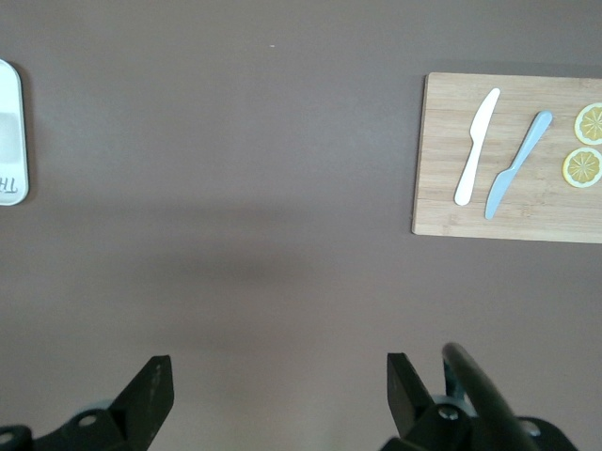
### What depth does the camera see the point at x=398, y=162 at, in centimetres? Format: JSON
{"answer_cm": 55.3}

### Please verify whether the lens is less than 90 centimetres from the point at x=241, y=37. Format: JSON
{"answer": true}

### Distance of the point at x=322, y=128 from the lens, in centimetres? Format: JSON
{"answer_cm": 54.9}

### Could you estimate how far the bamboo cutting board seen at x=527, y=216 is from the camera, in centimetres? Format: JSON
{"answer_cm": 55.1}

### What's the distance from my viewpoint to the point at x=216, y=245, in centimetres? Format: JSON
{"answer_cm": 58.1}

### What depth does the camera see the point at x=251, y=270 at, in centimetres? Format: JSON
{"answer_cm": 58.6}

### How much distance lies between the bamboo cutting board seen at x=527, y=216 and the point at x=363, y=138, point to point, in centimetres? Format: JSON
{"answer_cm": 27.7}

